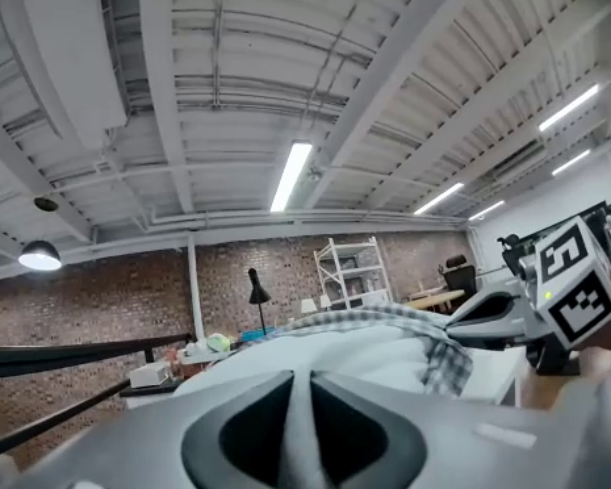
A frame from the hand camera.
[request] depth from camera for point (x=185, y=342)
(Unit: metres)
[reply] 2.271 metres
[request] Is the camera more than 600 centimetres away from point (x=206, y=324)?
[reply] no
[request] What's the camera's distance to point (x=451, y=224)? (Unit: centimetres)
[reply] 511.8 centimetres
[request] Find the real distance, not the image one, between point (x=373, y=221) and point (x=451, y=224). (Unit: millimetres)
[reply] 2734 millimetres
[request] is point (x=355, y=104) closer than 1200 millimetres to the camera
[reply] no
